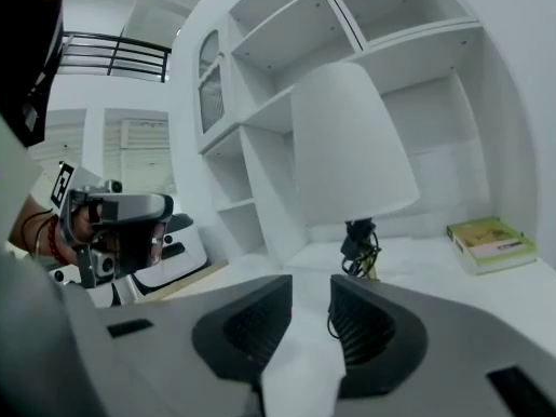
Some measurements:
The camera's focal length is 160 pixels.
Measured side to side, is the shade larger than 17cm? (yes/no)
No.

